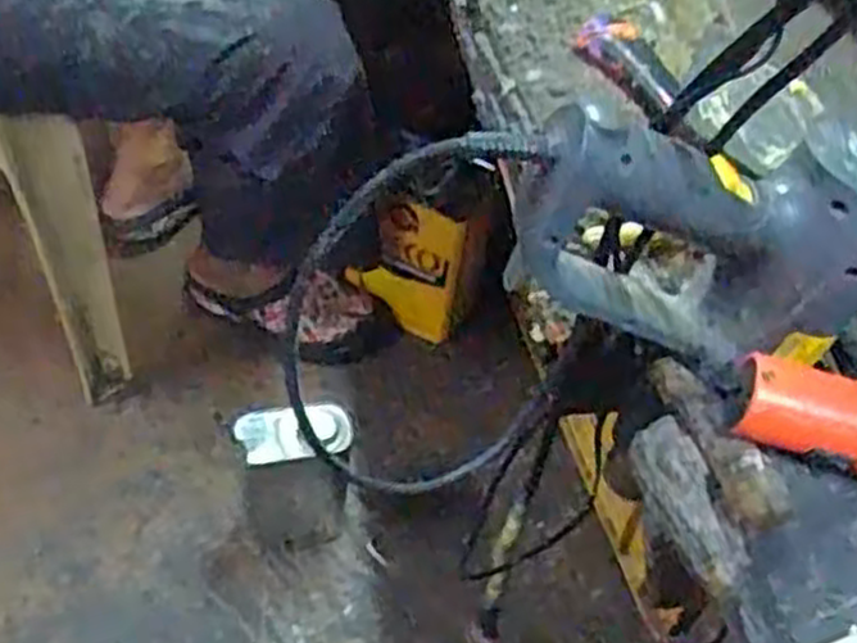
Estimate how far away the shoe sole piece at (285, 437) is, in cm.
96.0
